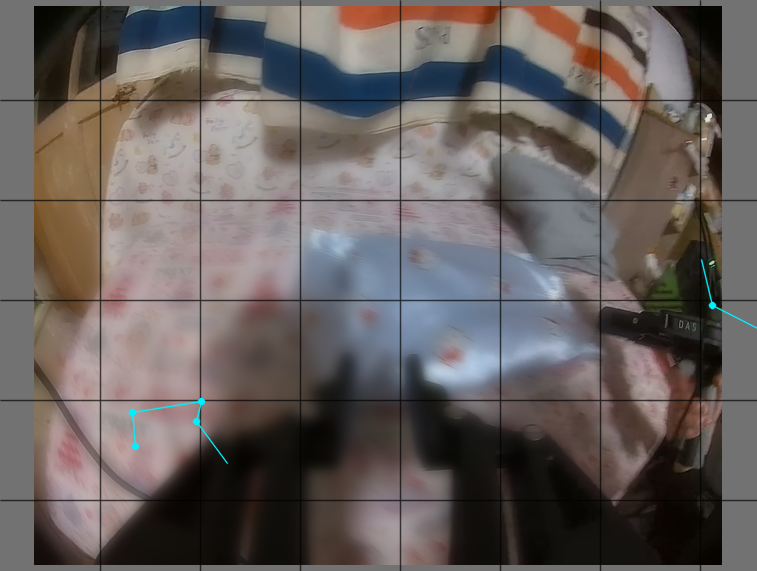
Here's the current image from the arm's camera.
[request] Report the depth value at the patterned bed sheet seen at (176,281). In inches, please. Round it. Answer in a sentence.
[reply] The patterned bed sheet seen at (176,281) has a depth from the camera of 8 in.
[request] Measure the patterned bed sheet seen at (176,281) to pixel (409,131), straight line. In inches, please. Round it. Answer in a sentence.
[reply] The real-world distance between the patterned bed sheet seen at (176,281) and pixel (409,131) is approximately 15 in.
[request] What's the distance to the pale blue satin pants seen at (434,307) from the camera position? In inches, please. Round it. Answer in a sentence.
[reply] In this image, the depth of the pale blue satin pants seen at (434,307) is roughly 7 in.
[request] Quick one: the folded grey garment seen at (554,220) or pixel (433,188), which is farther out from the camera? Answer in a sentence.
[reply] Between pixel (433,188) and the folded grey garment seen at (554,220), the object deeper in the scene is pixel (433,188).
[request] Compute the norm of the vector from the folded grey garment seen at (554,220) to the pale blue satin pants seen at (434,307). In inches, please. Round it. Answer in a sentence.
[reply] The distance from the folded grey garment seen at (554,220) to the pale blue satin pants seen at (434,307) is 12 in.
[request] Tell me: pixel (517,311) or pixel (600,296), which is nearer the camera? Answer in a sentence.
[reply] Between pixel (517,311) and pixel (600,296), the one that comes first in depth is pixel (517,311).
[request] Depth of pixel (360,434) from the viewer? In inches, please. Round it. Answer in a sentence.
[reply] The estimated depth of pixel (360,434) from the camera is 6 in.
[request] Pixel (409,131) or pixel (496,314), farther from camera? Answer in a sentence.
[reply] Between pixel (409,131) and pixel (496,314), the one lying at greater depth is pixel (409,131).
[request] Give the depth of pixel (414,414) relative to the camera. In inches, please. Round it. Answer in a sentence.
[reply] The range from the camera to pixel (414,414) is 3 in.
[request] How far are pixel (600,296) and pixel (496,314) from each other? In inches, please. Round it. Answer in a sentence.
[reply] The real-world distance between pixel (600,296) and pixel (496,314) is approximately 12 in.
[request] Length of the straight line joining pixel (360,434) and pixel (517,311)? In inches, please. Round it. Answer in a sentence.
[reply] Measured point to point, pixel (360,434) and pixel (517,311) are 6 in apart.
